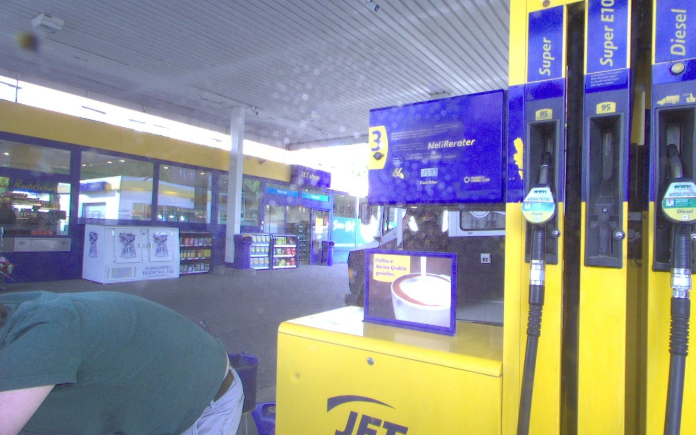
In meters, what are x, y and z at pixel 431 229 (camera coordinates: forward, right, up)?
(5.72, 1.10, -0.15)

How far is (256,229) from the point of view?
14354mm

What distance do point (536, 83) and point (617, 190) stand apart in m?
0.37

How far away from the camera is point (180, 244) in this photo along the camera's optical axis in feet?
36.4

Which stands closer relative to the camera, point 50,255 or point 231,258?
point 50,255

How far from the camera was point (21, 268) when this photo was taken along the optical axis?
910 cm

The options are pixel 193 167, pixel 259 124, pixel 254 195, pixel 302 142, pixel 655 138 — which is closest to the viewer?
pixel 655 138

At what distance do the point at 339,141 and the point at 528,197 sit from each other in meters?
15.3

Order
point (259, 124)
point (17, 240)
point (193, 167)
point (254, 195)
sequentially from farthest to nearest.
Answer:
point (254, 195)
point (259, 124)
point (193, 167)
point (17, 240)

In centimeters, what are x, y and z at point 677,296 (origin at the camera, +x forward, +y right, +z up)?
(417, 321, -74)

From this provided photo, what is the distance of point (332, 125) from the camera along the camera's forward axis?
14.2m

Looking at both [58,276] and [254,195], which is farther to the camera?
[254,195]

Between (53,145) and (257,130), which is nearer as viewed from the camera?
(53,145)

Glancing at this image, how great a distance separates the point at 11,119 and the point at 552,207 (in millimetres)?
10694

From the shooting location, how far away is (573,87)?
125cm

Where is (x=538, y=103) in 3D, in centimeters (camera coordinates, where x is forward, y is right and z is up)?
(115, 51, 29)

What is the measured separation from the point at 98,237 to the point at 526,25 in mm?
10430

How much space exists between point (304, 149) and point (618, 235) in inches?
655

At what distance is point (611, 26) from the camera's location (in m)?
1.07

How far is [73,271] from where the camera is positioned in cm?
989

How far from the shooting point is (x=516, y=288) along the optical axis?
4976 mm

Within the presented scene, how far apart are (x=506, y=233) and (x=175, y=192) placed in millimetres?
17162

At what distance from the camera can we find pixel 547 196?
112cm
